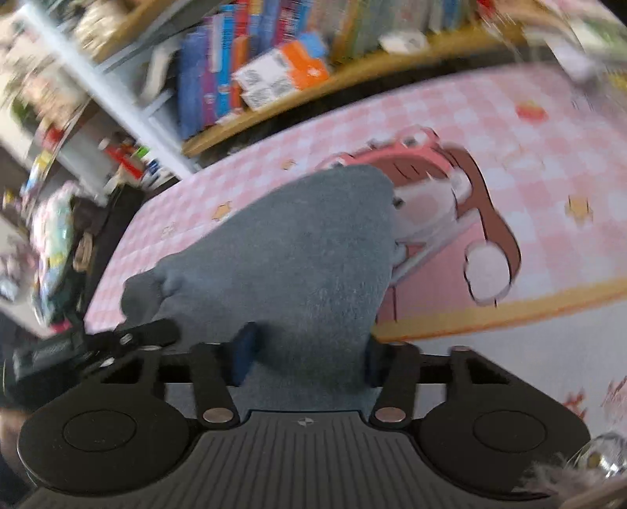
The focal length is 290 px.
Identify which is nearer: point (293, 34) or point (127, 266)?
point (293, 34)

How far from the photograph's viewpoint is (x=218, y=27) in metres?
0.354

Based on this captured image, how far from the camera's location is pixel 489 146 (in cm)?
21.6

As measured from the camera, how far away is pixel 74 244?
0.571 metres

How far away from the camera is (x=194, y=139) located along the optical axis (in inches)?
21.60

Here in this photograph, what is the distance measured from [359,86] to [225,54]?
0.773 feet

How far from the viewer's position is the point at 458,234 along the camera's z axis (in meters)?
0.193

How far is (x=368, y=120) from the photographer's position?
33.1 centimetres

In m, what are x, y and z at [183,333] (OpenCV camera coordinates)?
(-0.072, 0.043, 0.161)

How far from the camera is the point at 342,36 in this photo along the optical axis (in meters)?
0.347

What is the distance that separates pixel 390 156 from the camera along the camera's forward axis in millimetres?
274

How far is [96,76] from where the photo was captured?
0.345m

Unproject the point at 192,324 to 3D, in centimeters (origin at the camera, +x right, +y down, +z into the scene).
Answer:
(-6.6, 3.7, 16.1)

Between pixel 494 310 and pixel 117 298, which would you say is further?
pixel 117 298

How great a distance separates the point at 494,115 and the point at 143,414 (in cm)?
34.9

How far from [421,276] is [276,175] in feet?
0.784

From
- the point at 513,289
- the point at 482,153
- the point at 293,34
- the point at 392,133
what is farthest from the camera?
the point at 293,34

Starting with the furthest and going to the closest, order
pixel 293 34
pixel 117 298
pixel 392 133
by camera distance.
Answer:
pixel 117 298 → pixel 293 34 → pixel 392 133

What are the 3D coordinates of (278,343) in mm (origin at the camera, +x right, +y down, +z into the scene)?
(-12, 37, 129)

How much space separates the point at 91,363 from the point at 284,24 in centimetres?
48.9

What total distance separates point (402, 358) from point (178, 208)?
488 mm

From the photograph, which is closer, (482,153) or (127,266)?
(482,153)

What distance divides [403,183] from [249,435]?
243mm
